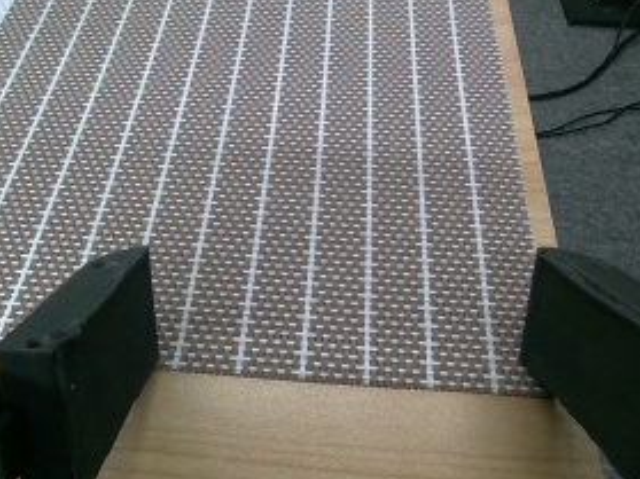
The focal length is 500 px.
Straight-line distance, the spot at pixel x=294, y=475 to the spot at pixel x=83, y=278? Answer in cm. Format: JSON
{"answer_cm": 5.2}
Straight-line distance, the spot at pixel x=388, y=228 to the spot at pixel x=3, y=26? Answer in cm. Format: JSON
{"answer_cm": 13.6}
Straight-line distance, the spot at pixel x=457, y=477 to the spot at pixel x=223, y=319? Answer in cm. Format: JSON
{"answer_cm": 5.5}
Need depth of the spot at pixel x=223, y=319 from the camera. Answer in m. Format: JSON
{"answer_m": 0.106}
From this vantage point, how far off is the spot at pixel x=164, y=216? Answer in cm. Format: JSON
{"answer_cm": 11.9}
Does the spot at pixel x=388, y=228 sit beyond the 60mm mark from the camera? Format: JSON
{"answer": true}
